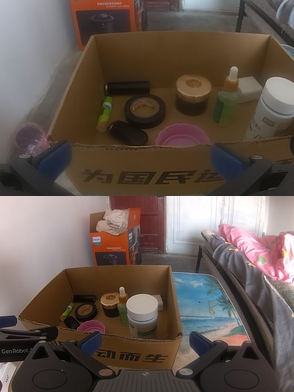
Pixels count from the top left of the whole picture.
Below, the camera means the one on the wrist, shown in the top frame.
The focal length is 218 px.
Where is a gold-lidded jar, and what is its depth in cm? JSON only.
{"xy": [193, 95], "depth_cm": 31.4}
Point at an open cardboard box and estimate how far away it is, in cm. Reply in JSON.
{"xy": [140, 177], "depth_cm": 19.8}
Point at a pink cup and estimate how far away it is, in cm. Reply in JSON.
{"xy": [182, 135], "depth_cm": 29.3}
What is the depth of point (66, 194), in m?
0.066
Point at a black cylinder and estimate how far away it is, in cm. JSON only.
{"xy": [128, 87], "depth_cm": 37.4}
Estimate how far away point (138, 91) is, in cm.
37.6
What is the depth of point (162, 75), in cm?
37.7
